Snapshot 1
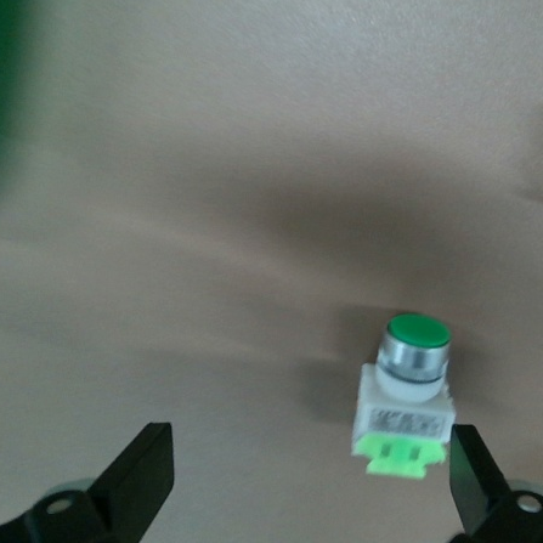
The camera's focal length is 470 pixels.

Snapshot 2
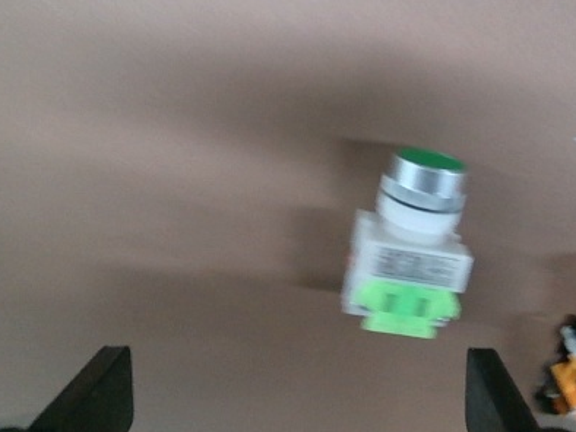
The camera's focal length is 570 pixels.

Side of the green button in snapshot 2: right.
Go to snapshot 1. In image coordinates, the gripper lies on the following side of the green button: left.
